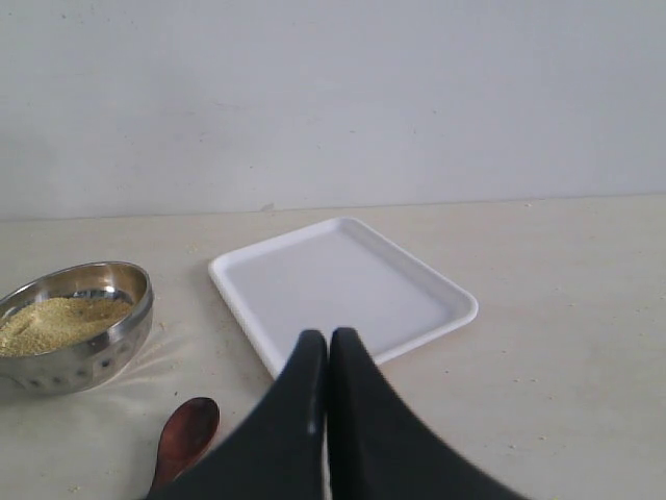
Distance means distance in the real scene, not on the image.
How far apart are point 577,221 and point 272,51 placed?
1.349 feet

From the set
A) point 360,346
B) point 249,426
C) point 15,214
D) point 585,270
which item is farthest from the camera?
point 15,214

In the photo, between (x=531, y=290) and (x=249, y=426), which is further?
(x=531, y=290)

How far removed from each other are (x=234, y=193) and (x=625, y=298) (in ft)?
1.606

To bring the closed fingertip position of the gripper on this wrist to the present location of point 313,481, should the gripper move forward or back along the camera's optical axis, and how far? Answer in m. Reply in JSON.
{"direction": "back", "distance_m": 0.058}

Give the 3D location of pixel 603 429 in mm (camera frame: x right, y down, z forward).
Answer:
(181, 134, 343)

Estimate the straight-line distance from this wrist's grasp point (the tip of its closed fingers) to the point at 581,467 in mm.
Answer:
279

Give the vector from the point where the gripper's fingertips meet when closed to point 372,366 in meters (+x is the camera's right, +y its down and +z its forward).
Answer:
(0.008, -0.006, -0.023)

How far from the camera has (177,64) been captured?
0.645 metres

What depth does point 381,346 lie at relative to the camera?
17.30 inches

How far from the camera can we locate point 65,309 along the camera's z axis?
0.466 m

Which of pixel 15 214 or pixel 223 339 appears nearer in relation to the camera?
pixel 223 339

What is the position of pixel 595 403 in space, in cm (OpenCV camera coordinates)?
(18.6, 12.3, 36.3)

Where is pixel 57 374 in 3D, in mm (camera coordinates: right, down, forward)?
(-210, 113, 400)

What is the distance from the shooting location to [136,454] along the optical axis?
36.7 centimetres

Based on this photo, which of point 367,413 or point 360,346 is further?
point 360,346

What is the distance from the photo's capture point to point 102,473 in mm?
356

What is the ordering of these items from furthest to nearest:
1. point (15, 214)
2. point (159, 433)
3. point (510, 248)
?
point (15, 214) → point (510, 248) → point (159, 433)

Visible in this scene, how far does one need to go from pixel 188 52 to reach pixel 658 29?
527 mm

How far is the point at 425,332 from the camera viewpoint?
0.451 metres

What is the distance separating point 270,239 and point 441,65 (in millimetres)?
286

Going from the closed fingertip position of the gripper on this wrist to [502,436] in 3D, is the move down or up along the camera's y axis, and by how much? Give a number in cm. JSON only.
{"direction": "down", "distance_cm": 10.8}

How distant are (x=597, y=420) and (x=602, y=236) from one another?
0.888 feet

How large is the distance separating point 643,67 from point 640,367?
0.345 meters

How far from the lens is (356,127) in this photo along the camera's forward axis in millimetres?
647

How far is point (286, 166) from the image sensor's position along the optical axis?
0.690 meters

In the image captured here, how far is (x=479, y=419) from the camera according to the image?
0.362 meters
